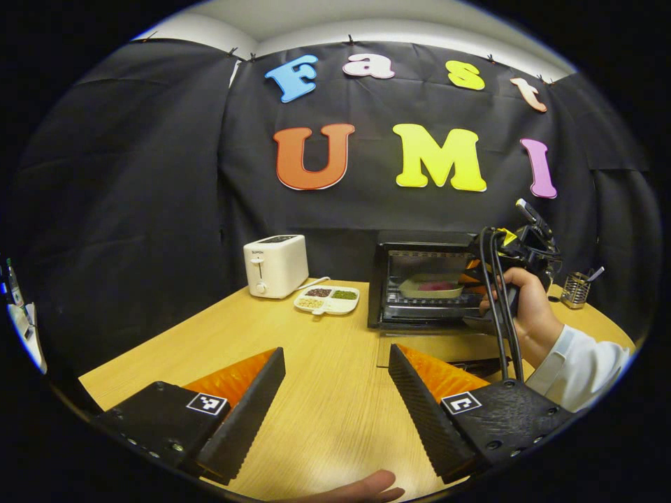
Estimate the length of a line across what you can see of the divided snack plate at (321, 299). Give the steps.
True size ≈ 15.8 cm
Edge pixels: (295, 300), (358, 300)
Size in pixels = 358 − 295 = 63 px
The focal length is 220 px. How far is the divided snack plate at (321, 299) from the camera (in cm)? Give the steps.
Distance from the camera = focal length × true size / size in pixels = 220 × 15.8 / 63 = 55.2 cm
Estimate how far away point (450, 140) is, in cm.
66.0
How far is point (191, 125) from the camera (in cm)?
57.9
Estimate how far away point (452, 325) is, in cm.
39.6
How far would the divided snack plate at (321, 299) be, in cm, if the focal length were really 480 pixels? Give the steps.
Distance from the camera = focal length × true size / size in pixels = 480 × 15.8 / 63 = 120.4 cm
